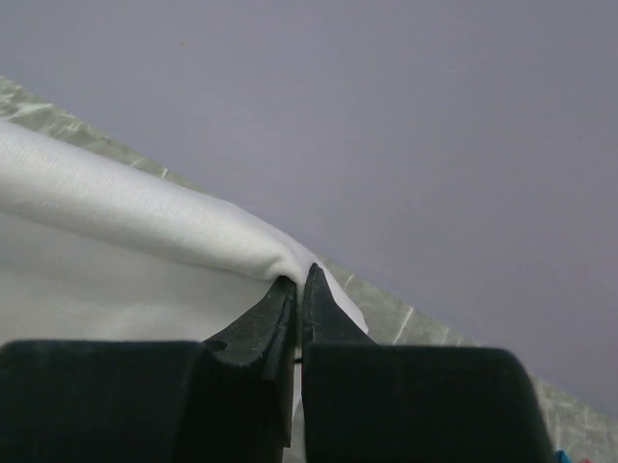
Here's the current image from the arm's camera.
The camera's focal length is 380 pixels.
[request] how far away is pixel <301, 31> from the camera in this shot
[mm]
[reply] Its depth is about 183 mm.
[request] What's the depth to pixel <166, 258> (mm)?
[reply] That's 205 mm.
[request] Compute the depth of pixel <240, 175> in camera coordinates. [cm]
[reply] It's roughly 27.6 cm from the lens.
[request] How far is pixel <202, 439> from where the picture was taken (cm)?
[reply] The depth is 3.7 cm.
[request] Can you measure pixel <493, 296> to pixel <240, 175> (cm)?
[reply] Around 22.7 cm, point to point.
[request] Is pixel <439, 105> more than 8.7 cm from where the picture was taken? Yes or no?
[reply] yes
